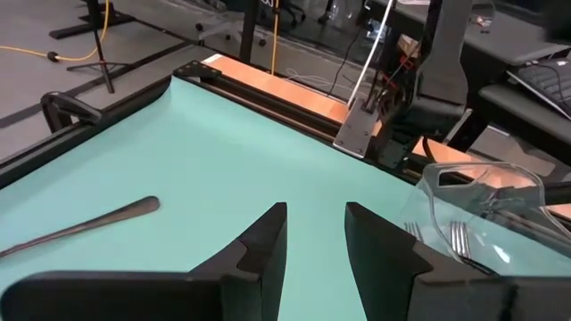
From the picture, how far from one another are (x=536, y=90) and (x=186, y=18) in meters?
3.053

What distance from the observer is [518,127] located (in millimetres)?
627

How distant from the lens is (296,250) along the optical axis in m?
0.310

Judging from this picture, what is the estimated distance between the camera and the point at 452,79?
0.353m

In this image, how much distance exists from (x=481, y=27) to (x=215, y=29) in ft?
8.171

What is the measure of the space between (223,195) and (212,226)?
4.5 cm

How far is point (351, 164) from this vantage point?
0.426 metres

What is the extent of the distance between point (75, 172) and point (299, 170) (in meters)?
0.264

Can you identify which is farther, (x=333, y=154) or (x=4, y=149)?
(x=4, y=149)

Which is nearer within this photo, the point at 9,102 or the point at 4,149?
the point at 4,149

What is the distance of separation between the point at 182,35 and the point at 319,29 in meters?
1.611

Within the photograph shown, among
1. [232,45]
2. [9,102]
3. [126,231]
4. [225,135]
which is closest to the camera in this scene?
[126,231]

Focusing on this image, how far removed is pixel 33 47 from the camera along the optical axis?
6.411ft

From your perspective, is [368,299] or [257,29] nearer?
[368,299]

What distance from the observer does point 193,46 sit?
2.500 m

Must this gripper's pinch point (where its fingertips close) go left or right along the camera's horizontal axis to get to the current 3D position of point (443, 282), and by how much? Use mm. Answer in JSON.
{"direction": "right", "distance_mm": 17}

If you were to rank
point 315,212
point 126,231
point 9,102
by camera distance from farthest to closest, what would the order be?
point 9,102, point 315,212, point 126,231

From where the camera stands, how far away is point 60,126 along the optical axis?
0.372m

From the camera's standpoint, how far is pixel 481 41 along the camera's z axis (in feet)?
2.125

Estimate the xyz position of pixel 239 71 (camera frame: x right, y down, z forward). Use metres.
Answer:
(-0.098, -0.184, 0.581)

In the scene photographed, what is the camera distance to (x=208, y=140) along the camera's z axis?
0.404 m

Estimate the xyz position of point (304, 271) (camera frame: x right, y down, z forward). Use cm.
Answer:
(1.7, 11.0, 29.4)

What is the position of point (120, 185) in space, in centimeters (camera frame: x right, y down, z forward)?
(-18.5, 2.5, 31.8)

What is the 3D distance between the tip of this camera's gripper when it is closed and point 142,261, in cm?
22.4

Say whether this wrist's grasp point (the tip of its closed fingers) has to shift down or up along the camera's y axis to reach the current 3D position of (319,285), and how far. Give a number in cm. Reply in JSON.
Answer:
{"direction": "down", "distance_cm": 10.3}

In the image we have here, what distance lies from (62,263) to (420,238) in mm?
371

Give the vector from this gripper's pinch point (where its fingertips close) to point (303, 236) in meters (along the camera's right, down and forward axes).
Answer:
(0.007, 0.064, 0.215)
